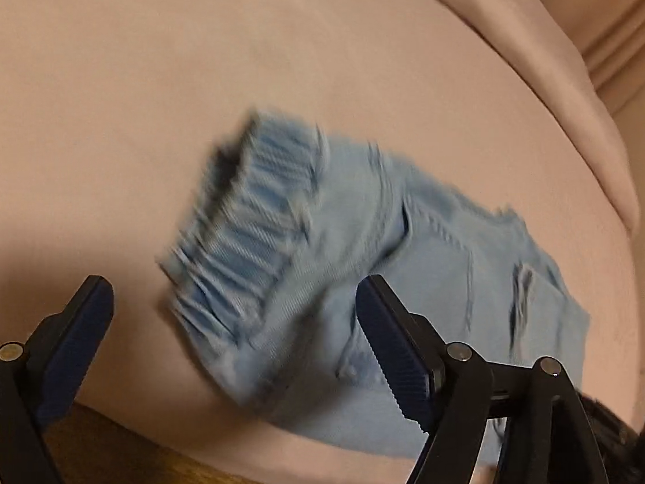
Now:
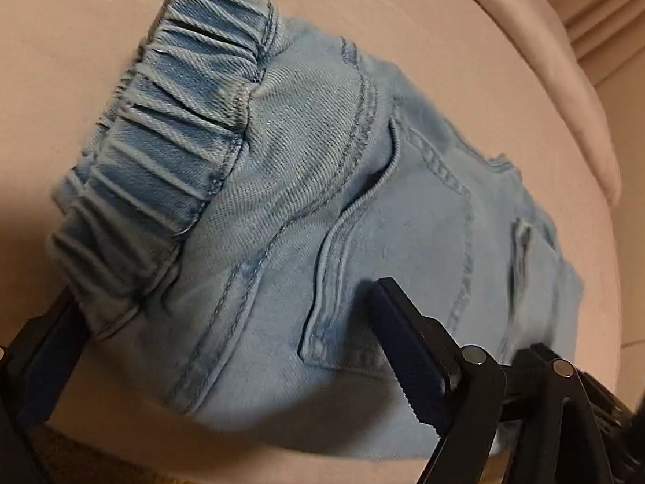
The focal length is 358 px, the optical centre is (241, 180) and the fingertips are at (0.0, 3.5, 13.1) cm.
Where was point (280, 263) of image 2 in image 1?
[327, 314]
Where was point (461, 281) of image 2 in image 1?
[463, 321]
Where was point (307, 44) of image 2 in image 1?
[343, 159]
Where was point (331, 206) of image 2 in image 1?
[360, 273]
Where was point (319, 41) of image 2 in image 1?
[351, 154]
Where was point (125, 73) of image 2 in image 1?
[205, 169]
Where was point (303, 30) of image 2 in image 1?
[341, 147]
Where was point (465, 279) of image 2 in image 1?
[466, 319]
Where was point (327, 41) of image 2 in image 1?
[358, 150]
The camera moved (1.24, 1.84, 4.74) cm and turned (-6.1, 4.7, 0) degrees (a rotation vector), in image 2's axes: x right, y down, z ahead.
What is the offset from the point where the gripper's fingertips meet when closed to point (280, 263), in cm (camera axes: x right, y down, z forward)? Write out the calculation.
Same point in image 1: (327, 314)
Lens distortion: too large to triangulate
Depth ≈ 10.2 cm
Right of the camera = (x − centre x) × depth ÷ focal length = (280 − 241) × 10.2 ÷ 358 = 1.1 cm
Down from the camera = (y − centre y) × depth ÷ focal length = (263 − 180) × 10.2 ÷ 358 = 2.4 cm
From the fingertips = (right, down, depth) − fingertips = (1.1, 2.4, 10.2) − (0.0, 3.5, 13.1) = (1.1, -1.1, -2.9) cm
Between the fingers? maybe
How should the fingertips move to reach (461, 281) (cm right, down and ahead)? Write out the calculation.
Same point in image 1: (463, 321)
Lens distortion: too large to triangulate
Depth ≈ 14.9 cm
Right of the camera ≈ 11.0 cm
Down from the camera ≈ 5.0 cm
From the fingertips = (right, down, depth) − fingertips = (11.0, 5.0, 14.9) − (0.0, 3.5, 13.1) = (11.0, 1.5, 1.8) cm
Between the fingers? no
